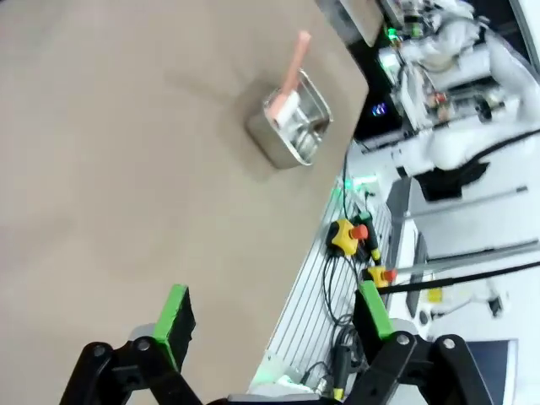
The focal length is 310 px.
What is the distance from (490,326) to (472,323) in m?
0.125

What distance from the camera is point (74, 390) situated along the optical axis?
70mm

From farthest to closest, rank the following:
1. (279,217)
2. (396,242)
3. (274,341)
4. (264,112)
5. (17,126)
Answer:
1. (396,242)
2. (274,341)
3. (279,217)
4. (264,112)
5. (17,126)

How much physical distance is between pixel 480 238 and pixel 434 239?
0.419 m

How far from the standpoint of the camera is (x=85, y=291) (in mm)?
257

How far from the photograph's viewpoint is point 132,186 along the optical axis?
0.320 meters

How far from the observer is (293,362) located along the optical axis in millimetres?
648

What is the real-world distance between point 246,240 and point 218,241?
0.164 ft

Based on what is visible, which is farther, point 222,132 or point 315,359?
point 315,359

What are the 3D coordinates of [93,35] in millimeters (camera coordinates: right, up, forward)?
(-225, 220, 302)

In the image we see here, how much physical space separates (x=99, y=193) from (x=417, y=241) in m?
1.367

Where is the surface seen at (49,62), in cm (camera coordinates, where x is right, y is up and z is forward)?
(-25.1, 16.5, 25.8)

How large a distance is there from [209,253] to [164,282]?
0.240ft

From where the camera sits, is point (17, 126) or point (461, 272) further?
point (461, 272)

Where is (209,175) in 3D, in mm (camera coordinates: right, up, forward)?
(-80, 42, 404)

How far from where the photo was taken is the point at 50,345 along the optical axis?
215 millimetres

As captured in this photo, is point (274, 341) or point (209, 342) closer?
point (209, 342)

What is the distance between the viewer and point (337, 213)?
91.0 centimetres

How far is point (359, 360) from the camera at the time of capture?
2.612ft

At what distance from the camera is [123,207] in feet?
1.008

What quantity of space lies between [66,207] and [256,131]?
0.300 meters

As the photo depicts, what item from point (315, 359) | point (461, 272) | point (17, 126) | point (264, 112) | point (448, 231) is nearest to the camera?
point (17, 126)

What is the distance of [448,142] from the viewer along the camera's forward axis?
750 millimetres
